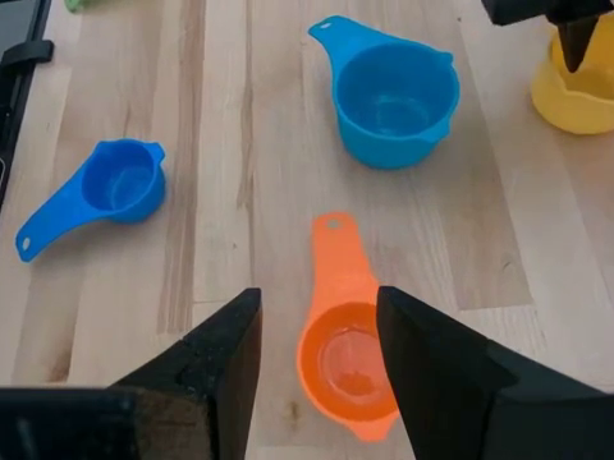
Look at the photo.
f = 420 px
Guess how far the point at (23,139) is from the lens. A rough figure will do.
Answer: 0.38 m.
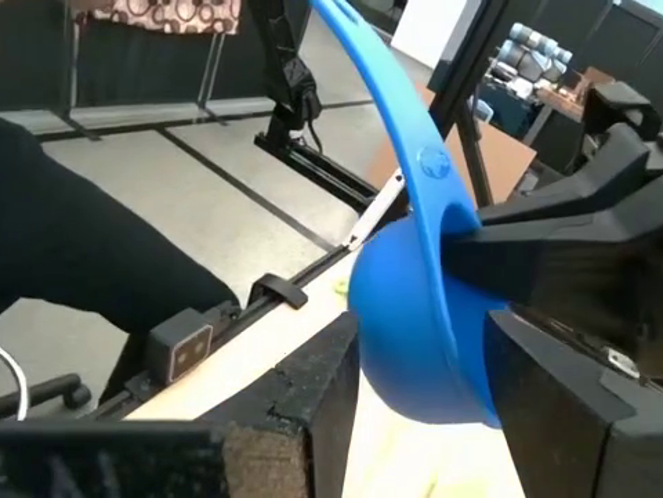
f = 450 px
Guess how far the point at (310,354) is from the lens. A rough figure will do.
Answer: 0.08 m.
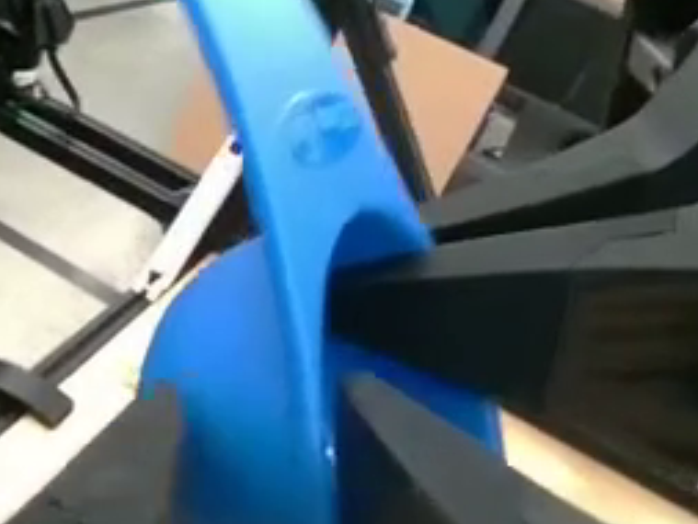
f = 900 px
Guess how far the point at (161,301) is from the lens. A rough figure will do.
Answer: 0.63 m.
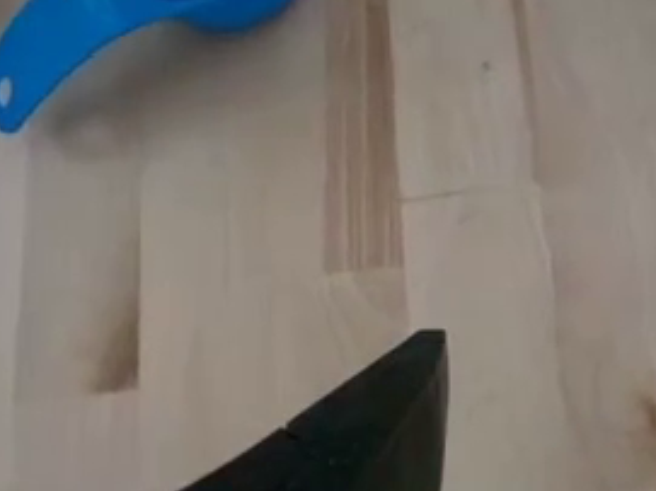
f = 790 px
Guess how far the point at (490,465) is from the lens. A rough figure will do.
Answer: 0.23 m.
